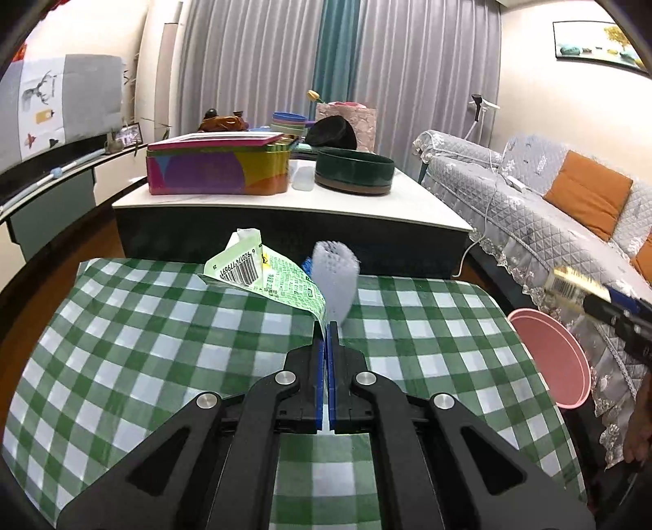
Out of the surface at 446,376 and the surface at 431,131, which one is the farther away?
=> surface at 431,131
Say the depth of the surface at 250,299. I need it in centimeters.
=> 31.0
Tell me whether the surface at 474,99 is closer to the camera than the surface at 296,329. Answer yes or no.
=> no
What's the spatial distance between the surface at 474,99 and the surface at 446,376 in centimeters?
=> 235.3
What depth would a depth sensor at the camera report for the surface at 166,217 in centimeters?
=> 31.6
What's the z-distance of the surface at 485,154 from the camera in centimeters?
=> 148.0
Using depth, how far is the surface at 431,131 from the surface at 250,299 in centimeters?
=> 176.9
How far apart are the surface at 296,329 and the surface at 166,217 in real space, point to point in centimeters?
=> 25.3
